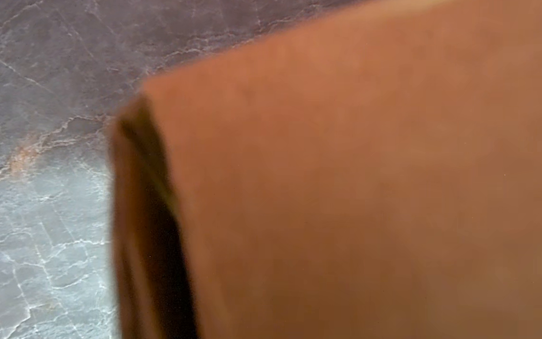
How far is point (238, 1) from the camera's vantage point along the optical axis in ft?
0.518

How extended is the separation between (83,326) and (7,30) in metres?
0.144

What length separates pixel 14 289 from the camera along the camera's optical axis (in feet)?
0.495

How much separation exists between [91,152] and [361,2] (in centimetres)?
15.8

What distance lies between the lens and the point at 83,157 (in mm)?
150

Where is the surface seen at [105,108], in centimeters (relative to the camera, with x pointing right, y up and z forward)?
(-8.3, 2.8, 14.9)

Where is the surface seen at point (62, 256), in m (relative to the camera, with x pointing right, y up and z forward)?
(-0.107, -0.042, 0.155)

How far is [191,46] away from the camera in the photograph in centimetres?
15.5

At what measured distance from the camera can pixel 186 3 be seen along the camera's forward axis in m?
0.151

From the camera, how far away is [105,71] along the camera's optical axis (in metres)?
0.147

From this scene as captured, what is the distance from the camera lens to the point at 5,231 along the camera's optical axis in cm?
14.6

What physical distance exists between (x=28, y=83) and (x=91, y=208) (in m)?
0.065

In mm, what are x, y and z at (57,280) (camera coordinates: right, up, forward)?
(-110, -53, 156)

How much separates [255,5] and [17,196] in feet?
0.489

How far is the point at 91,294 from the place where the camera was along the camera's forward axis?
0.161 m

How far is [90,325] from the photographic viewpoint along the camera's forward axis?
16.4cm

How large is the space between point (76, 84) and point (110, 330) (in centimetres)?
12.1
